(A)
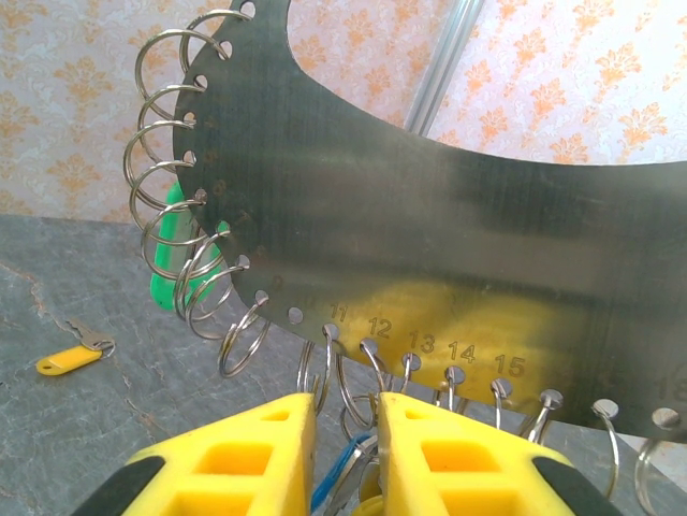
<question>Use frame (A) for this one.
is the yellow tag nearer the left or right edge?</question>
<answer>left</answer>
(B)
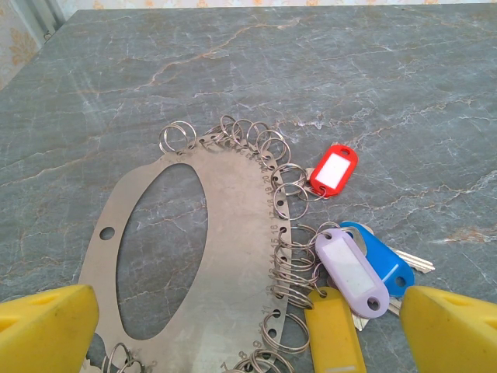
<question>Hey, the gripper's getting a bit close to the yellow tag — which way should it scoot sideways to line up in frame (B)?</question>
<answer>right</answer>
